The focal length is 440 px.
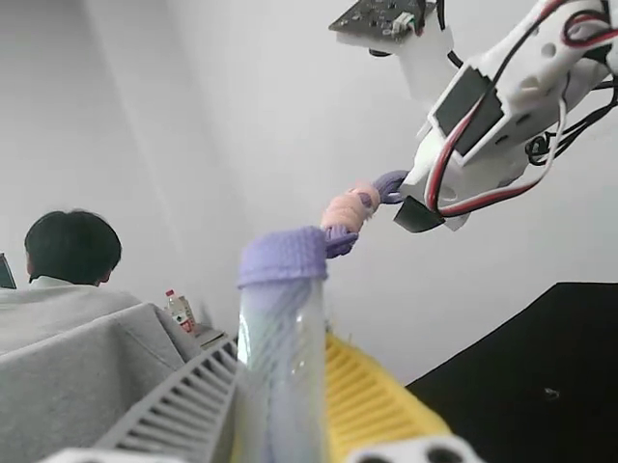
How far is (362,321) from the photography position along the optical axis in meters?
1.410

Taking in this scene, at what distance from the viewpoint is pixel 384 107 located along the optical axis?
101.1 cm

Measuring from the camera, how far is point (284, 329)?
130 mm

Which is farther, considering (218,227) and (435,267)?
(218,227)

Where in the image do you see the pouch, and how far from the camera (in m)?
(282,329), 0.130 m

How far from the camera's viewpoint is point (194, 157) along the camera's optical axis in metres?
1.758

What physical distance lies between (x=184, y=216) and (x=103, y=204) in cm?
32.9

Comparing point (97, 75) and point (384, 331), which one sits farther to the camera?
point (97, 75)

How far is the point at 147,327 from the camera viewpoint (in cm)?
62.2

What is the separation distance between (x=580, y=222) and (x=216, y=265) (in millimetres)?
1370

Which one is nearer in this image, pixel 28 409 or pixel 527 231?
pixel 28 409

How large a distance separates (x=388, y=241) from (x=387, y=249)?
26 mm

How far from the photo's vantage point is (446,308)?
1048 mm

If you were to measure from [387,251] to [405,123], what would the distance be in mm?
359

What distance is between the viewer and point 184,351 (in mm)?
655

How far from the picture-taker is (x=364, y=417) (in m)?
0.121

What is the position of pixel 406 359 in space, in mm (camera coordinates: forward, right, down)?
(1264, 309, 382)

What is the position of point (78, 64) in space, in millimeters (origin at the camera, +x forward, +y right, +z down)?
(1832, -913, -674)
